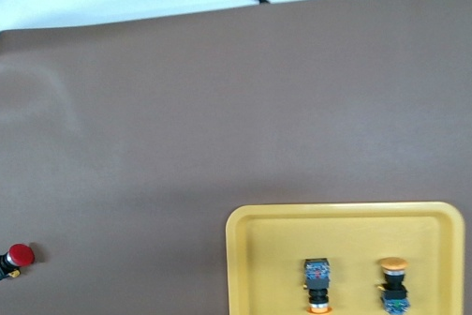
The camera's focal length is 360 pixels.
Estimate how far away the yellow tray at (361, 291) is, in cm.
51.7
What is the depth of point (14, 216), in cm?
59.7
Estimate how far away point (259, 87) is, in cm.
53.3
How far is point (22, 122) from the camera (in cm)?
58.0
